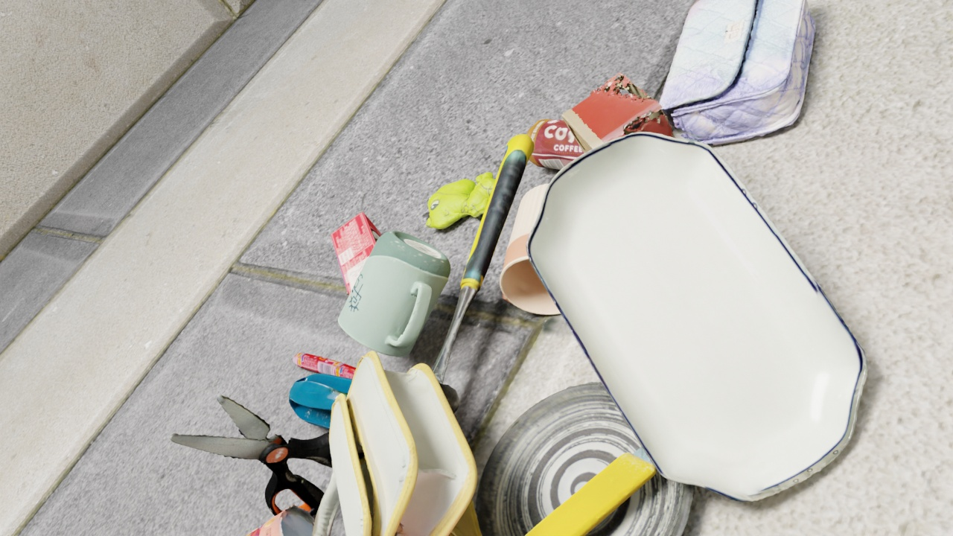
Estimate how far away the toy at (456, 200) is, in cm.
85.9
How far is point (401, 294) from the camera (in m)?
0.636
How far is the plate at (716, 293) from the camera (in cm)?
48.6
